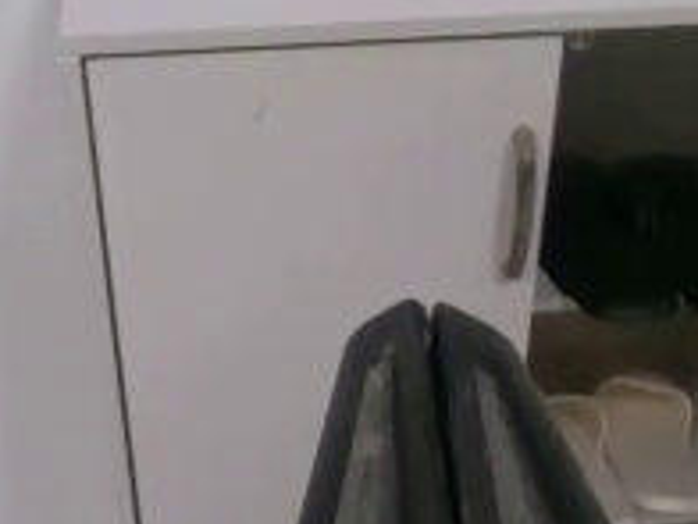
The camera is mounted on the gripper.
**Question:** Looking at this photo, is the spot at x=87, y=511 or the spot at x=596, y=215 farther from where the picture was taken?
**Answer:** the spot at x=87, y=511

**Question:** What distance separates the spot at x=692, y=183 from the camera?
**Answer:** approx. 860 millimeters

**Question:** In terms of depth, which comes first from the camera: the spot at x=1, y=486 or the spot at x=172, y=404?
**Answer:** the spot at x=172, y=404

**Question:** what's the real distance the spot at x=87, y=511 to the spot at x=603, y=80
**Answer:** approx. 601 millimeters

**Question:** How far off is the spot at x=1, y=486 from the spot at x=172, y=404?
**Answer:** approx. 420 millimeters

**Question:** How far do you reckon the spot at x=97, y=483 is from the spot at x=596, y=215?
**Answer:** approx. 517 millimeters

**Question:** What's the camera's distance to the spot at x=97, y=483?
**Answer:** approx. 1060 millimeters

